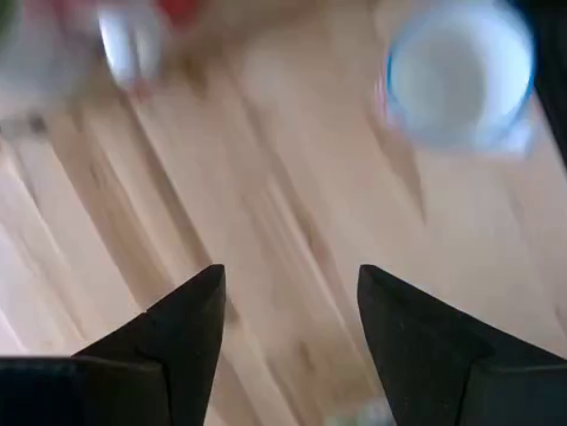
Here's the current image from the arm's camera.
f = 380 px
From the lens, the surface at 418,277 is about 36 cm away.
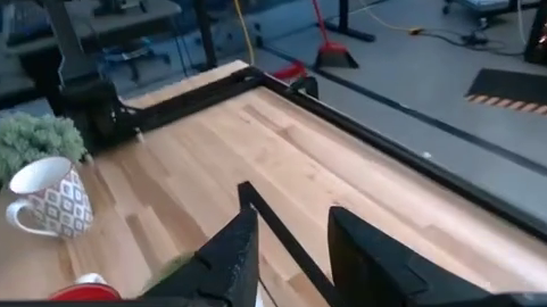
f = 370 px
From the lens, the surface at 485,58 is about 282 cm away.
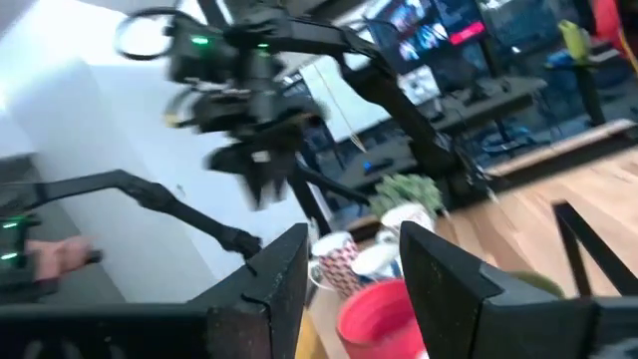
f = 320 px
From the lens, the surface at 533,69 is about 306 cm away.
